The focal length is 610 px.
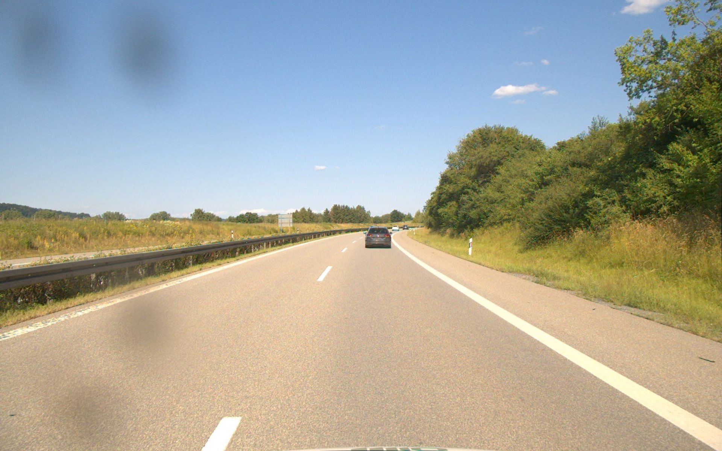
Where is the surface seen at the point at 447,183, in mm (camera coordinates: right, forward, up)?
(9746, 73202, 4350)

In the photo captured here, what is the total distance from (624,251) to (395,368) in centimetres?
1673

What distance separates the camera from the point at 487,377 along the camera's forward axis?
616cm

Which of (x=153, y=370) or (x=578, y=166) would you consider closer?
(x=153, y=370)

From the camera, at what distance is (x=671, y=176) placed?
69.6ft

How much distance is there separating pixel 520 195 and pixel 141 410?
3682 cm

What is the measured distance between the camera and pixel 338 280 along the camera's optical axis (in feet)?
54.8

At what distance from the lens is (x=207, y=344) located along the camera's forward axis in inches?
300

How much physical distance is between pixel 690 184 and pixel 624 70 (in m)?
4.33

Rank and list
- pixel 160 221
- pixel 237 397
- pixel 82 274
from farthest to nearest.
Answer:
pixel 160 221 > pixel 82 274 > pixel 237 397

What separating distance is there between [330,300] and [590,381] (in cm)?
693

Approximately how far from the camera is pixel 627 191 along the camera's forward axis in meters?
23.6

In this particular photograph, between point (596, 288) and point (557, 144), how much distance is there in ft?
90.7

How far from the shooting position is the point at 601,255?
2291 centimetres

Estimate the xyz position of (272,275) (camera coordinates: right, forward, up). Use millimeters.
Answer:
(-2805, 18052, -1530)

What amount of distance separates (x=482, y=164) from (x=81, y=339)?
5119 centimetres

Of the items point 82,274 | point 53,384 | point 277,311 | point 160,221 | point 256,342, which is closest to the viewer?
point 53,384

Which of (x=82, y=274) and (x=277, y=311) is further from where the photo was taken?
(x=82, y=274)

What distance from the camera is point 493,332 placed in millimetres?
8984

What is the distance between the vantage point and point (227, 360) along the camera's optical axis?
674cm

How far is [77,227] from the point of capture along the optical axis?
50.6 m

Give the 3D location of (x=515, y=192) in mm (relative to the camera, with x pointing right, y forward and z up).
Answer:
(10668, 43473, 2023)

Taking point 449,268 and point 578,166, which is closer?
point 449,268
